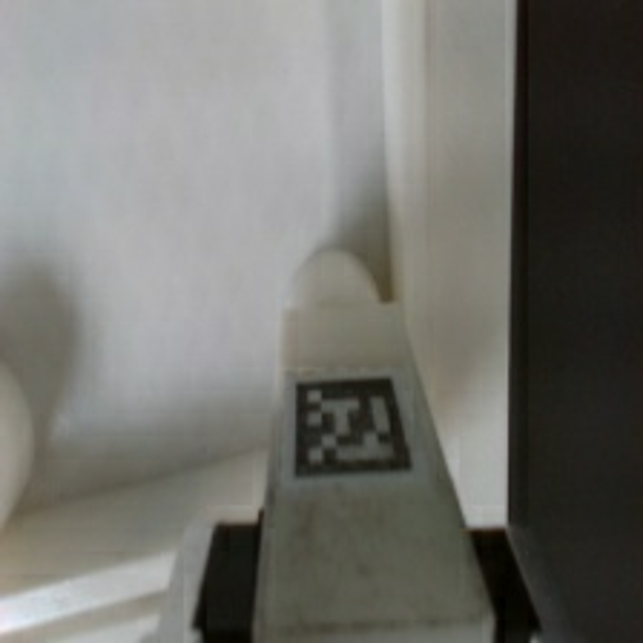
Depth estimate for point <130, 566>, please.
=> Roughly 13.2cm
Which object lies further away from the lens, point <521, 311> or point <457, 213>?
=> Point <521, 311>
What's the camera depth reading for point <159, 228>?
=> Roughly 13.5cm
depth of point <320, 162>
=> Roughly 13.3cm
